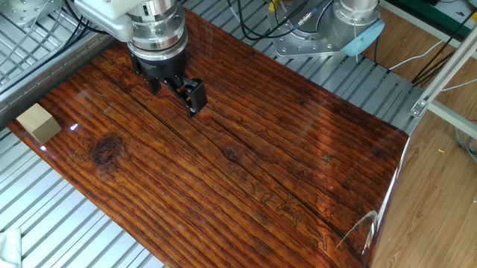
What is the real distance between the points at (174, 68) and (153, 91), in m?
0.142
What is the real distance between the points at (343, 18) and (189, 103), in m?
0.476
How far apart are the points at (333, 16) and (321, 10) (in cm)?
4.8
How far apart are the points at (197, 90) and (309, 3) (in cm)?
51.8
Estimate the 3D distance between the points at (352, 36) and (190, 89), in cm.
51.3
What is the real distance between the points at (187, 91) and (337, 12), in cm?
49.3
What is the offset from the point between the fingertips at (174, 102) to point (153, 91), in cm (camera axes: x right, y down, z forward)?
-4.1, -2.1, 0.0
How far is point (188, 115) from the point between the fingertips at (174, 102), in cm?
5.0
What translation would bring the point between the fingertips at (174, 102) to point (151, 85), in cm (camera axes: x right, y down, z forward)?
-4.0, -3.0, -1.3
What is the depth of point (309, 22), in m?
0.945
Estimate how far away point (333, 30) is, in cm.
88.7
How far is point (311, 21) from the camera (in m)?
0.932
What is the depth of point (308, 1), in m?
0.905
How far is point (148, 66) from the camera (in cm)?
51.2
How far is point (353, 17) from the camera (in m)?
0.819
